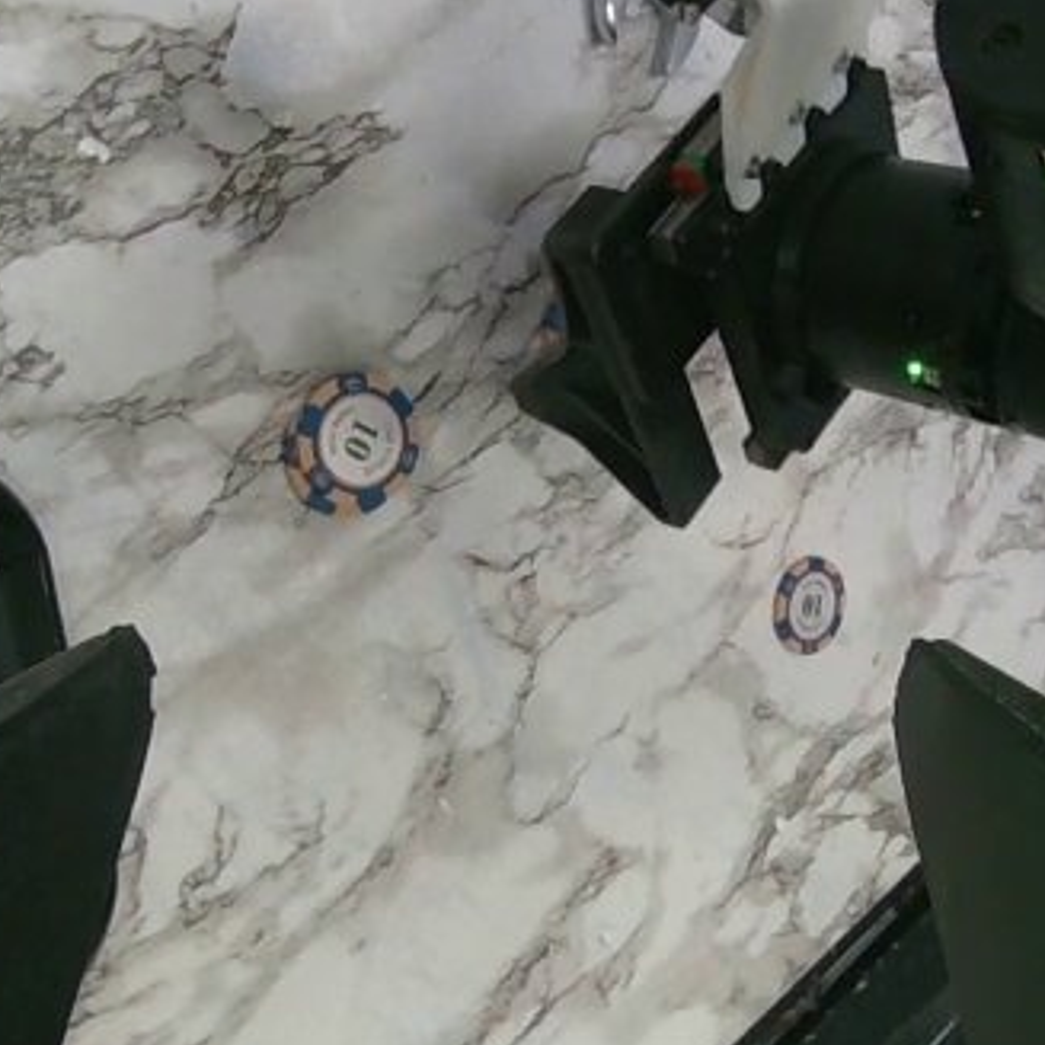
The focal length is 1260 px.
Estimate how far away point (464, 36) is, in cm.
38.6
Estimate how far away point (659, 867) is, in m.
0.474
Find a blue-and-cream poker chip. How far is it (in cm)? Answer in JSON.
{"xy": [349, 448], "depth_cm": 37.0}
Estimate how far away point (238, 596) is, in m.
0.359
